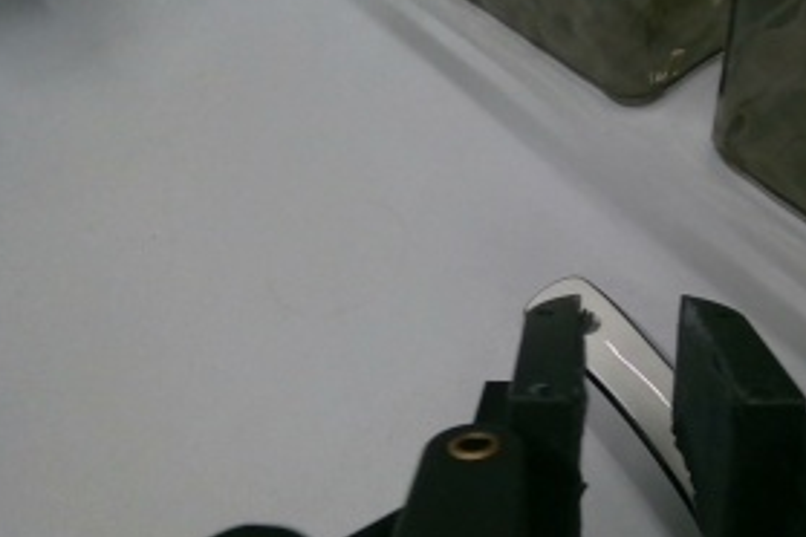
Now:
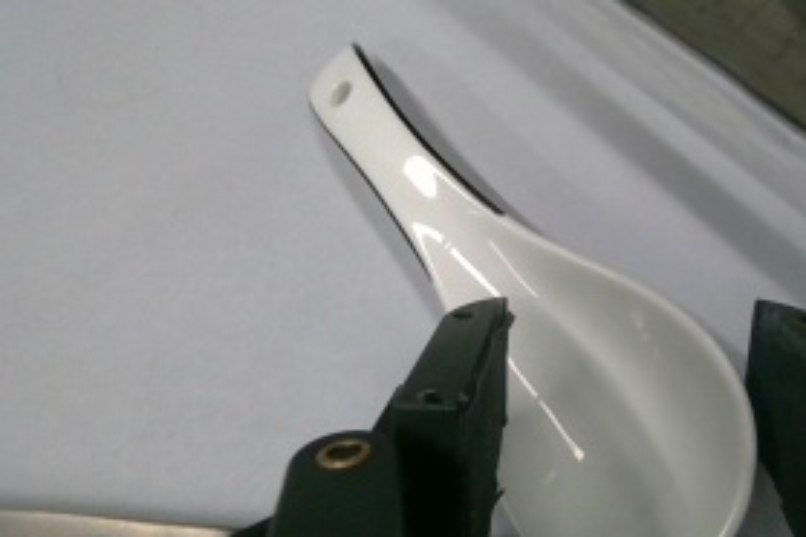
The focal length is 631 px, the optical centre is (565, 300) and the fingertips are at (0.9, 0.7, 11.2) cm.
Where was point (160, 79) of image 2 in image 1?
[370, 291]
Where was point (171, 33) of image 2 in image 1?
[379, 244]
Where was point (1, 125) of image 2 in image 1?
[217, 331]
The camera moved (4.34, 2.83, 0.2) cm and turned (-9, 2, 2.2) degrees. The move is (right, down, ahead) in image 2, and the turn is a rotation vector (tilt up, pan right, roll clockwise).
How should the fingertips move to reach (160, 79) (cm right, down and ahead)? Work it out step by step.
Match in image 1: (370, 291)
Lens distortion: small
Corrected for the turn = (370, 291) rotated by (9, -2, -2.2) degrees = (341, 198)
Shift in x = 341 − 160 = 181 px
Pixels from centre = 341 − 565 = -224 px
Depth = (focal length × move right − pixels from centre × move ahead) ÷ shift = (631 × 4.34 − (-224) × 0.2) ÷ 181 = (2738.54 − (-44.8)) ÷ 181 = 2783.34 ÷ 181 = 15.4 cm
Right of the camera ≈ -10.0 cm
Down from the camera ≈ -5.5 cm
Offset = (right, down, depth) − fingertips = (-10.0, -5.5, 15.4) − (0.9, 0.7, 11.2) = (-10.9, -6.2, 4.2) cm
If I closed now, would that point be between the fingertips? no
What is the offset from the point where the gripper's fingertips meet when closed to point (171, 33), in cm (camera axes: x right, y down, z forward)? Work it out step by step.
Match in image 1: (379, 244)
Lens distortion: small
Corrected for the turn = (379, 244) rotated by (9, -2, -2.2) degrees = (345, 149)
Shift in x = 345 − 171 = 174 px
Pixels from centre = 345 − 565 = -220 px
Depth = (focal length × move right − pixels from centre × move ahead) ÷ shift = (631 × 4.34 − (-220) × 0.2) ÷ 174 = (2738.54 − (-44)) ÷ 174 = 2782.54 ÷ 174 = 16.0 cm
Right of the camera ≈ -10.1 cm
Down from the camera ≈ -6.9 cm
Offset = (right, down, depth) − fingertips = (-10.1, -6.9, 16.0) − (0.9, 0.7, 11.2) = (-11.0, -7.6, 4.8) cm
If I closed now, would that point be between the fingertips? no
